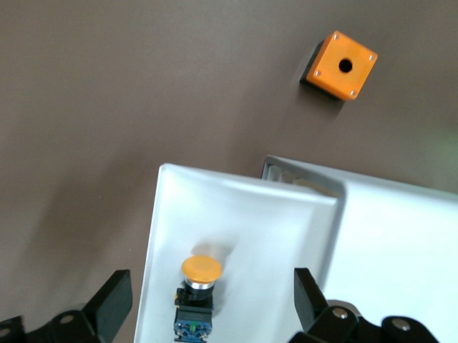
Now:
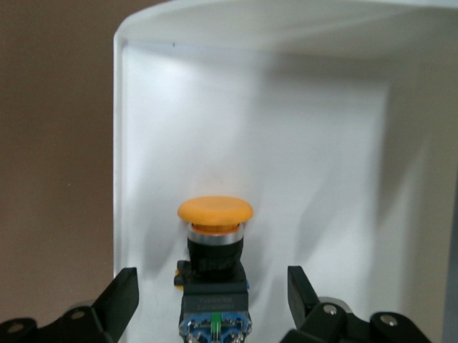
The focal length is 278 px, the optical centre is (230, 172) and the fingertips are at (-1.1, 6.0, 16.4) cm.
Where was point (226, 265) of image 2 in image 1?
[203, 298]
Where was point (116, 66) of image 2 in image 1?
[159, 178]
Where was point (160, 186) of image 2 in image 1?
[173, 243]
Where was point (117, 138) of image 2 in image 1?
[153, 217]
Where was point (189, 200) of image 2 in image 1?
[189, 258]
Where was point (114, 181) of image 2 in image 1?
[149, 241]
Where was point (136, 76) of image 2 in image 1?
[170, 185]
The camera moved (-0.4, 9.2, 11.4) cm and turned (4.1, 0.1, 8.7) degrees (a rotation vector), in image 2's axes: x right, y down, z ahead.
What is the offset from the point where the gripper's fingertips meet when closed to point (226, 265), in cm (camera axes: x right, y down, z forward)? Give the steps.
Match in image 1: (203, 298)
Lens distortion: small
Corrected for the turn = (203, 298) rotated by (-4.1, -0.1, -8.7) degrees = (223, 326)
Parallax in y = 326 - 265 = 61 px
Pixels from centre = 326 - 172 = 154 px
Depth = (focal length × move down - pixels from centre × move ahead) / parallax = (278 × 9.2 - 154 × 11.4) / 61 = (2557.6 - 1755.6) / 61 = 802 / 61 = 13.1 cm
Right of the camera = (x - centre x) × depth / focal length = (226 - 230) × 13.1 / 278 = -0.2 cm
Down from the camera = (y - centre y) × depth / focal length = (265 - 172) × 13.1 / 278 = 4.4 cm
From the fingertips = (right, down, depth) - fingertips = (-0.2, 4.4, 13.1) - (-1.1, 6.0, 16.4) = (0.9, -1.6, -3.3) cm
If I closed now, would that point be between the fingertips? no
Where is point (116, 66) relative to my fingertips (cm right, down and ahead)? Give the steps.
Match in image 1: (159, 178)
Lens distortion: small
Corrected for the turn = (159, 178) rotated by (-4.1, -0.1, -8.7) degrees = (161, 209)
Parallax in y = 209 - 66 = 143 px
Pixels from centre = 209 - 172 = 37 px
Depth = (focal length × move down - pixels from centre × move ahead) / parallax = (278 × 9.2 - 37 × 11.4) / 143 = (2557.6 - 421.8) / 143 = 2135.8 / 143 = 14.9 cm
Right of the camera = (x - centre x) × depth / focal length = (116 - 230) × 14.9 / 278 = -6.1 cm
Down from the camera = (y - centre y) × depth / focal length = (66 - 172) × 14.9 / 278 = -5.7 cm
From the fingertips = (right, down, depth) - fingertips = (-6.1, -5.7, 14.9) - (-1.1, 6.0, 16.4) = (-5.0, -11.7, -1.5) cm
If I closed now, would that point be between the fingertips? no
